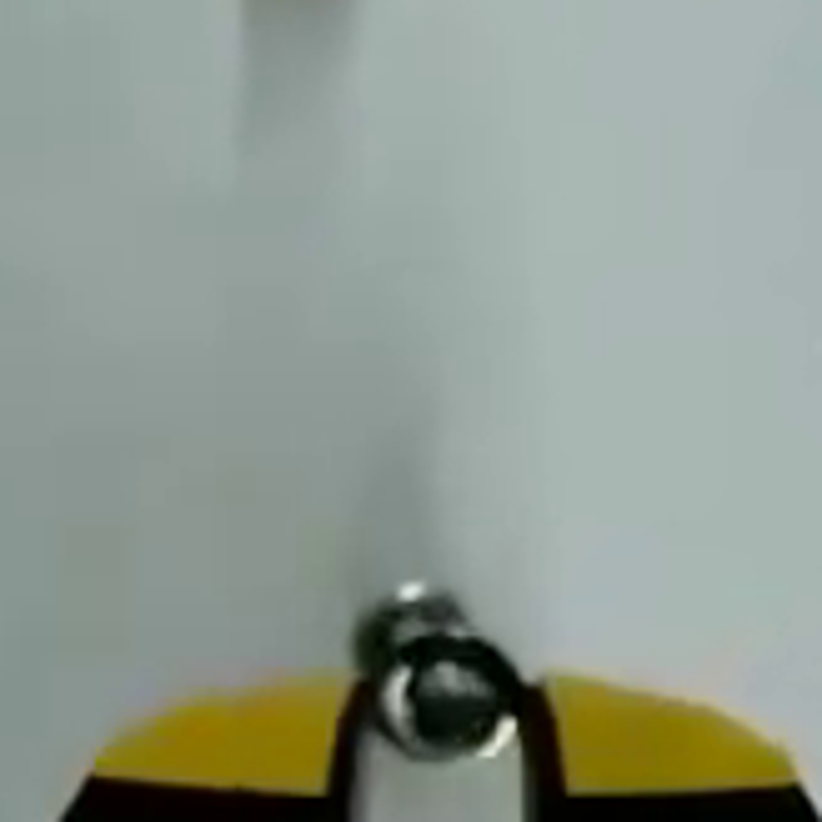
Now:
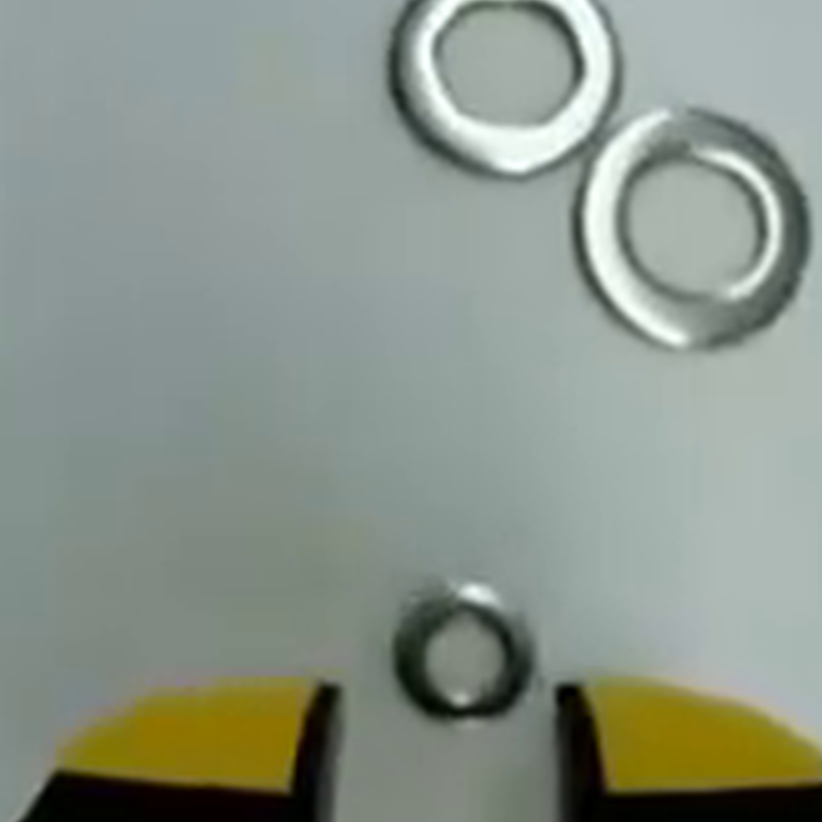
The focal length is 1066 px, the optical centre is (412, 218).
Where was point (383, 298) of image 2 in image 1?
out of view
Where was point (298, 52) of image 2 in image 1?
out of view
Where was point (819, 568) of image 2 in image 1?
out of view
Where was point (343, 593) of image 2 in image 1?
out of view
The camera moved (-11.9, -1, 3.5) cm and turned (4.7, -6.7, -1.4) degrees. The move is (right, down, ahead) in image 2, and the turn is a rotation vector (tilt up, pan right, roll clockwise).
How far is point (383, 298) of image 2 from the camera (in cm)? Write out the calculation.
Same point in image 1: out of view, so can't triangulate
Depth ≈ 14.7 cm
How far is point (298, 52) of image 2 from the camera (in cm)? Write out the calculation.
Same point in image 1: out of view, so can't triangulate
Depth ≈ 15.8 cm
